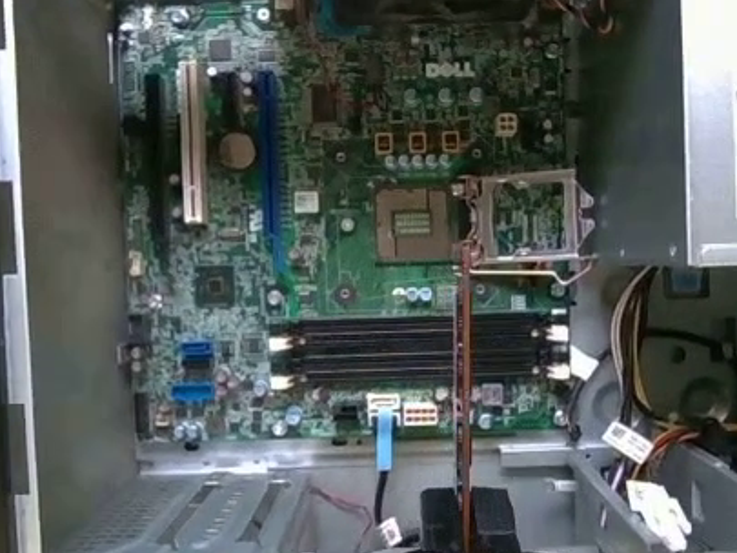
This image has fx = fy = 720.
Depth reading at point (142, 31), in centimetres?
approx. 40.1 cm
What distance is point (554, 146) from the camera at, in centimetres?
approx. 39.3 cm
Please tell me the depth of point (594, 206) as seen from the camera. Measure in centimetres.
approx. 37.2 cm
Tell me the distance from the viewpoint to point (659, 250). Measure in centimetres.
approx. 28.0 cm
